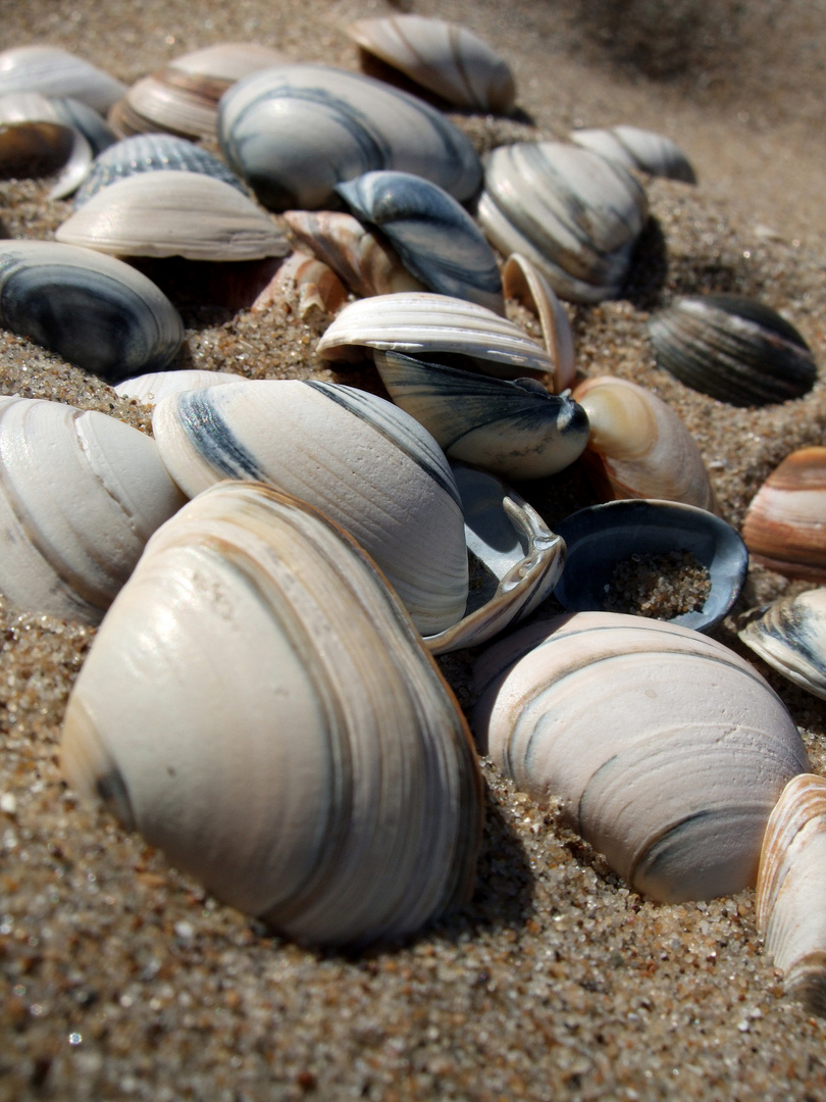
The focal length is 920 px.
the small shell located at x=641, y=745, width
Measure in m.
It's about 0.030 m across.
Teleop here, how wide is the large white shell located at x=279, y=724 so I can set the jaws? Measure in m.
Just about 0.035 m.
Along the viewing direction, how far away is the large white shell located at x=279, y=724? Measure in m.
Roughly 0.067 m from the viewpoint.
